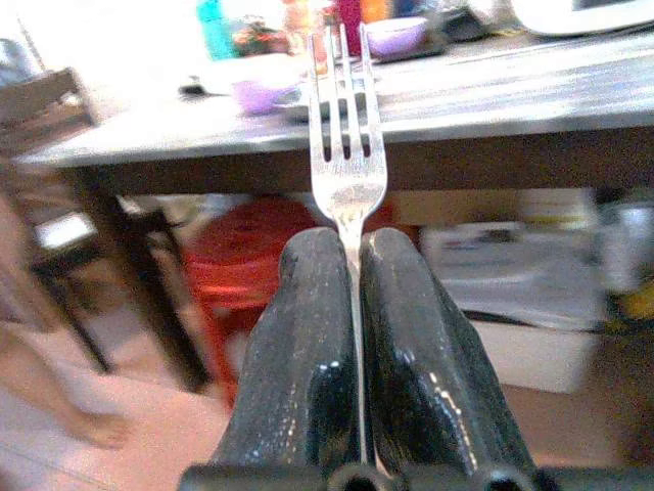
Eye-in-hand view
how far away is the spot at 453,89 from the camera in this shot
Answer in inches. 23.2 in
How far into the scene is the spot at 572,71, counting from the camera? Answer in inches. 21.7 in
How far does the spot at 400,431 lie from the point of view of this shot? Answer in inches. 2.4 in
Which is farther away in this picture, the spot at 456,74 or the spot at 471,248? The spot at 471,248
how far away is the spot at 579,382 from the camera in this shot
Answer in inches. 37.3 in
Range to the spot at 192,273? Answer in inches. 33.9 in
